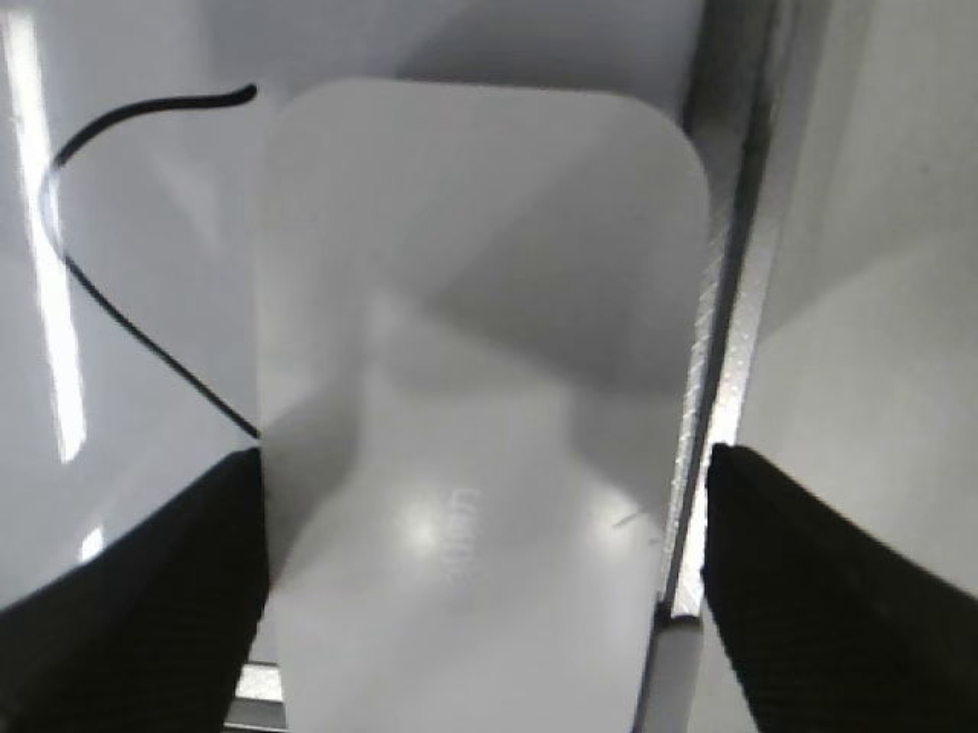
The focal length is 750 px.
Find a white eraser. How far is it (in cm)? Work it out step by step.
Position in the image: (476, 306)
Endpoints: (260, 406), (679, 406)
Size in pixels = 679 - 260 = 419 px
Real size ≈ 6.0 cm
Depth = focal length * real size / size in pixels = 750 * 6.0 / 419 = 10.7 cm
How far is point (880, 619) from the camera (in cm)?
7.2
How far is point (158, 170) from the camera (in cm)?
12.9
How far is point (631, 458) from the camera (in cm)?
10.7
